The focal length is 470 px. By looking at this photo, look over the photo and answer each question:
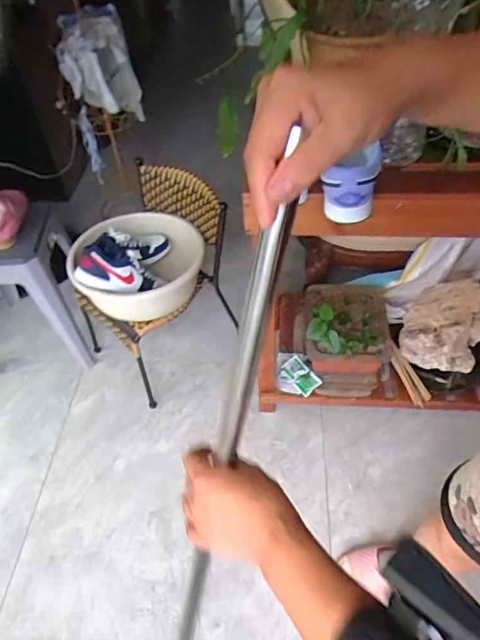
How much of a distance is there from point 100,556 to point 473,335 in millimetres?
1144

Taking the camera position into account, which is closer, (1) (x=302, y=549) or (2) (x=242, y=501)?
(1) (x=302, y=549)

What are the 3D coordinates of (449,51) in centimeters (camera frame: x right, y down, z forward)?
(13.4, -17.2, 29.9)

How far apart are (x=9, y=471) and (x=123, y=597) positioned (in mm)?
518

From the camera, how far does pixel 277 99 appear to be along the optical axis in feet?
0.907

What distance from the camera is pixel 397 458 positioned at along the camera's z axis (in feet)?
4.375

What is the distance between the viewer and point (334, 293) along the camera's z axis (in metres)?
1.431

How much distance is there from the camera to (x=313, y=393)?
135.2 cm

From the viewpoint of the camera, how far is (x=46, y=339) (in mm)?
1697

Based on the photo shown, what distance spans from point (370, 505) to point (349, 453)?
0.153m

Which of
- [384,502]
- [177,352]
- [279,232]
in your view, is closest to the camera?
[279,232]

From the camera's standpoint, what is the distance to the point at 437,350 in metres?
1.319

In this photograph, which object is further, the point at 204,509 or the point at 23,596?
the point at 23,596

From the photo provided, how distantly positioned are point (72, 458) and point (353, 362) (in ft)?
2.825

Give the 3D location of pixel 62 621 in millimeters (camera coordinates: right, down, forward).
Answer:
(-418, 707, 1111)

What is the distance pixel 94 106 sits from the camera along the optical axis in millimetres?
1829

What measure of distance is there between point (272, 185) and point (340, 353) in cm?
101.8

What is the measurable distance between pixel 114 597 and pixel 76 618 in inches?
3.62

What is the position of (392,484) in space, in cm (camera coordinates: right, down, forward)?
(42.2, 45.4, 129.6)

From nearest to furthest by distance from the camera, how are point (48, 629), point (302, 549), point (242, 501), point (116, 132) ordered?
point (302, 549) < point (242, 501) < point (48, 629) < point (116, 132)

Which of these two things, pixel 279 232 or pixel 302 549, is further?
pixel 302 549

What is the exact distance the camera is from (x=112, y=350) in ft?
5.258

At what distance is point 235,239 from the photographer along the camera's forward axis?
192.0 centimetres
